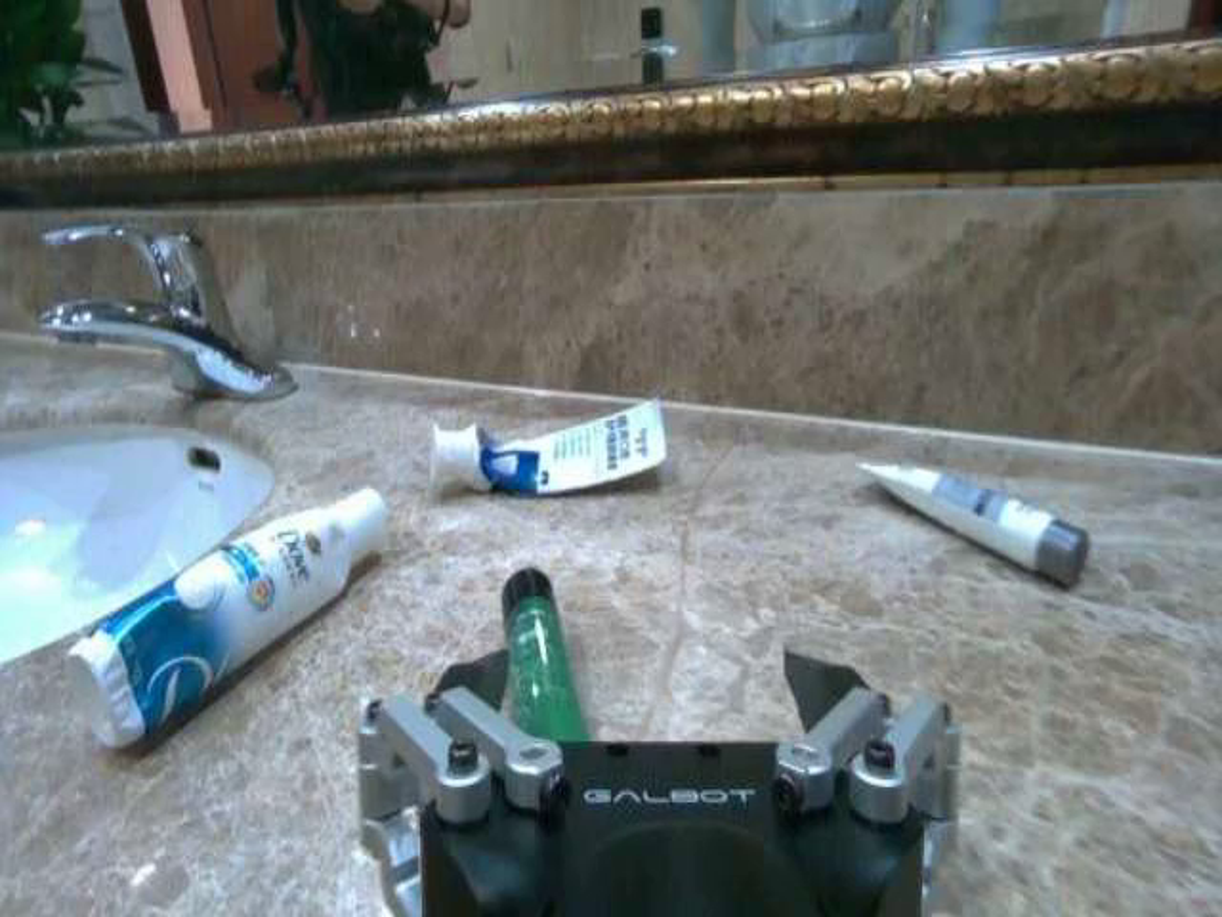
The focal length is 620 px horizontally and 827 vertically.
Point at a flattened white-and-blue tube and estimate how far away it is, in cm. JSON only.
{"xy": [556, 455], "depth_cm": 41.3}
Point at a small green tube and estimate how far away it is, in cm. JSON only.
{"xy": [539, 654], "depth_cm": 24.2}
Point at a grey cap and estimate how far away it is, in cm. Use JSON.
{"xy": [1062, 554], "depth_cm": 28.8}
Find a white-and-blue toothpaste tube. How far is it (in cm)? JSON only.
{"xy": [226, 598], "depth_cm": 26.5}
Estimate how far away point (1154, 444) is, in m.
0.39
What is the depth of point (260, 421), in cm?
54.2
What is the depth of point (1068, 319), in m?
0.39
